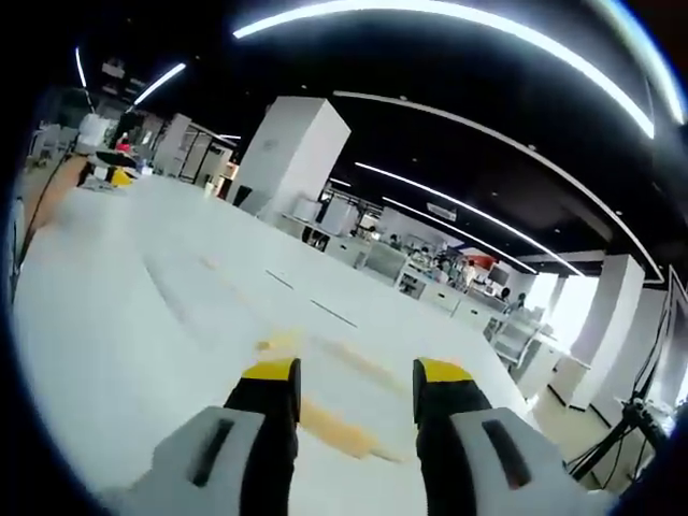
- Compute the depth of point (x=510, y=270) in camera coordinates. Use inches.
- Approximately 180.1 inches
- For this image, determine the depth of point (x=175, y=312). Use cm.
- Approximately 21.9 centimetres
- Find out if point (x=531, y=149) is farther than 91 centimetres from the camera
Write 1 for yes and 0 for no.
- 1
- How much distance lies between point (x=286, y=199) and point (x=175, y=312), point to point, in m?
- Approximately 3.223 metres
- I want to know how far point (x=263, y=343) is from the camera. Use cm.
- Approximately 26.9 centimetres
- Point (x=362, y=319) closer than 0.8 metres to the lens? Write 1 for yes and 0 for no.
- 1
